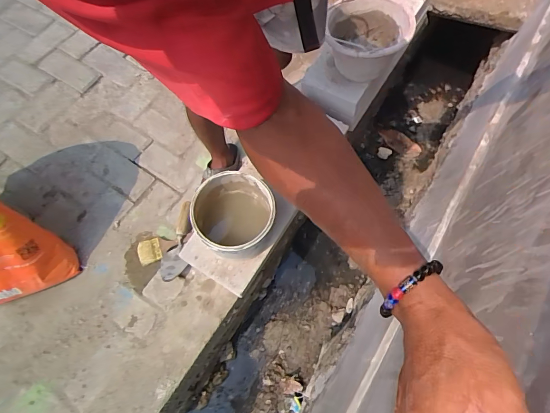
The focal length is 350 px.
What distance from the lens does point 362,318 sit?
90.5 centimetres

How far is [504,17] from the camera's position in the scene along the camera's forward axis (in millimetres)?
1240

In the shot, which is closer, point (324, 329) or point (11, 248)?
point (11, 248)

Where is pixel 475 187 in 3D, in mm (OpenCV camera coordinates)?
(439, -42, 768)

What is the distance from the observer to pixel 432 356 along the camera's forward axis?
221 millimetres

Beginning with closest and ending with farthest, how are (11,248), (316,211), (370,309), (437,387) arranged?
(437,387) < (316,211) < (11,248) < (370,309)

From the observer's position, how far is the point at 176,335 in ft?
3.035

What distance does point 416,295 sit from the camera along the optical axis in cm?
24.5

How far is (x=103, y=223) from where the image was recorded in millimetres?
1011

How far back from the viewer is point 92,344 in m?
0.922

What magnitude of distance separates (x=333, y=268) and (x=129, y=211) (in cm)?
76.1

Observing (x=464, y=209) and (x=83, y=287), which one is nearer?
(x=464, y=209)

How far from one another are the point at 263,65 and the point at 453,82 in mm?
1679

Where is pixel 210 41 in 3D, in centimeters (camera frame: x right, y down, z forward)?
(-4.6, -11.8, 25.1)

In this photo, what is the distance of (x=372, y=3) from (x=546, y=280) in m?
0.902

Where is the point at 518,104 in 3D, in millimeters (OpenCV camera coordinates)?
(584, -243, 840)

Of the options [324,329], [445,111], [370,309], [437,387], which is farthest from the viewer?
[445,111]

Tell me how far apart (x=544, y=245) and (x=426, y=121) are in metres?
1.293

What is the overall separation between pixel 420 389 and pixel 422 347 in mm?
26

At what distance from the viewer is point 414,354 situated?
231mm

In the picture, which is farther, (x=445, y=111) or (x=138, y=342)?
(x=445, y=111)

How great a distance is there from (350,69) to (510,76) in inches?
17.59

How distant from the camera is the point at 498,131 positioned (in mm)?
854
